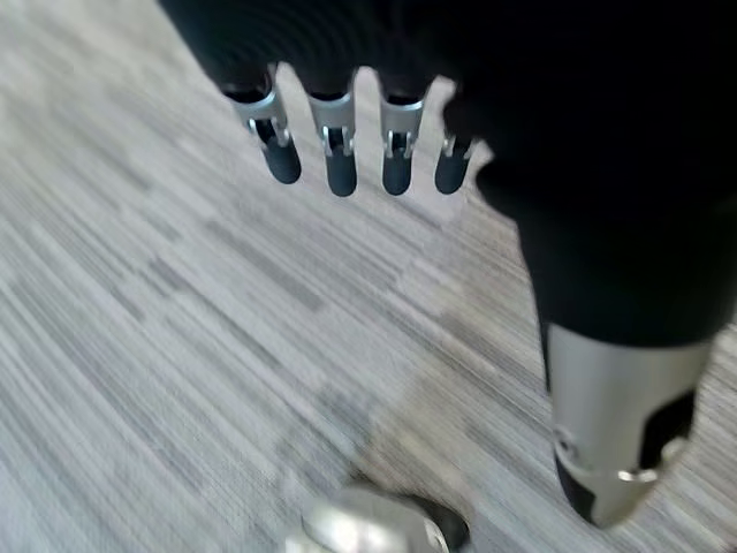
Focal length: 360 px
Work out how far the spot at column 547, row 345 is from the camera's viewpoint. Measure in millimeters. Roughly 100mm.
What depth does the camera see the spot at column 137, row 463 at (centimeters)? I'd say 55.5cm.
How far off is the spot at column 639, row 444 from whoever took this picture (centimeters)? Somewhere near 10.4cm.
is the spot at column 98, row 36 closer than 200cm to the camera Yes.
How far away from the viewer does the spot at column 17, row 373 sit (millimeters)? The depth is 621mm.
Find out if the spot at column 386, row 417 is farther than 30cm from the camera Yes.
